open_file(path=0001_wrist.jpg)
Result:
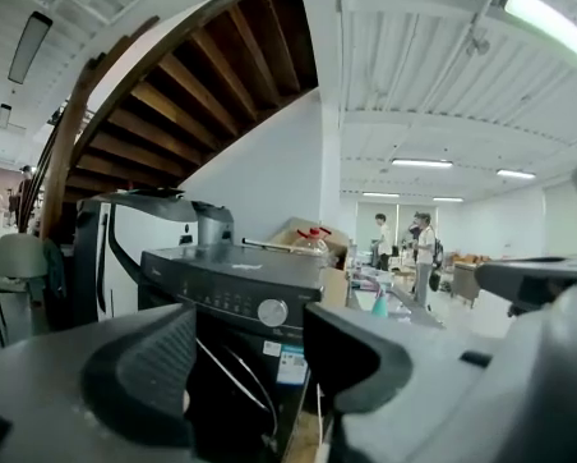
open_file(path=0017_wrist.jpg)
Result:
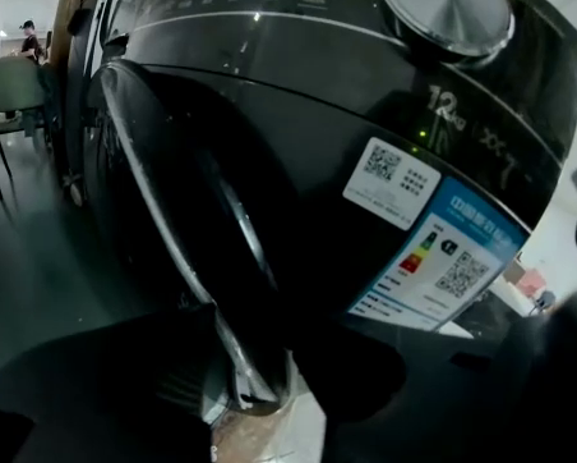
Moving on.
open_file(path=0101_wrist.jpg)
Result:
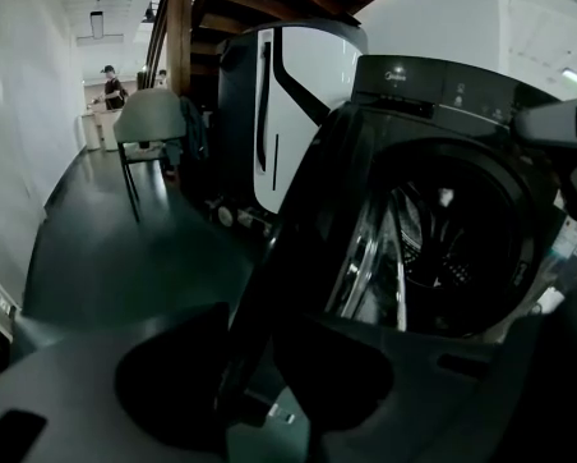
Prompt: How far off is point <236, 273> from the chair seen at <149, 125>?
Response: Around 0.87 m

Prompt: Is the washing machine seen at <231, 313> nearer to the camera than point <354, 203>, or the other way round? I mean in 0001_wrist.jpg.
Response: The washing machine seen at <231, 313>

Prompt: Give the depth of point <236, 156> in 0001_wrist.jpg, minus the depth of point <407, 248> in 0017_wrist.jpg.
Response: 1.85 m

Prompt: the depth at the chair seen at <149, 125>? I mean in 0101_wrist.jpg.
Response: Around 0.72 m

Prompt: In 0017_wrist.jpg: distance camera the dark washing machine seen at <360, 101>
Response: Around 0.08 m

